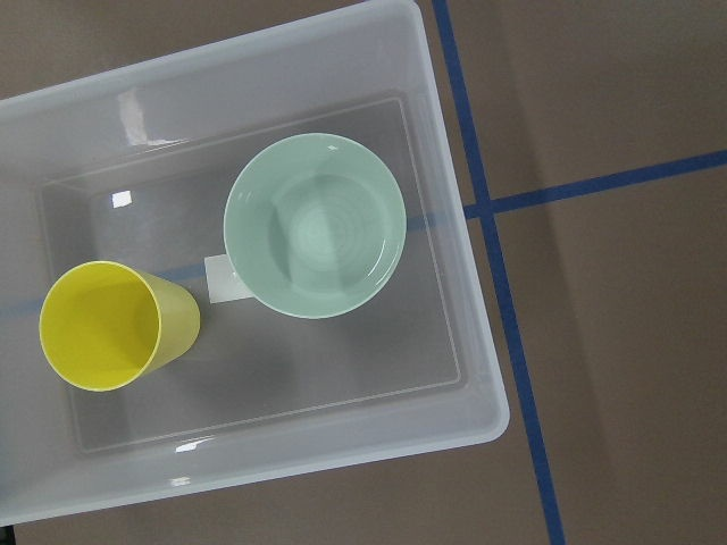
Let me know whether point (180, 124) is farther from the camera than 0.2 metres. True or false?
true
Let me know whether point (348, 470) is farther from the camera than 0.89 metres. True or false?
false
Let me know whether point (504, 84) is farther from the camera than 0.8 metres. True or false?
false
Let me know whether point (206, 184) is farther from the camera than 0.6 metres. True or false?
false
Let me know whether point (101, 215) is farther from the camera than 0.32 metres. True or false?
true
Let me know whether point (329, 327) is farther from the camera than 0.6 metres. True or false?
false
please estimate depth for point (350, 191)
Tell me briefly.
In this image, the depth of point (350, 191) is roughly 0.382 metres.
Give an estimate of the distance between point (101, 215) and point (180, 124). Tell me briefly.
The distance of point (101, 215) from point (180, 124) is about 0.099 metres.
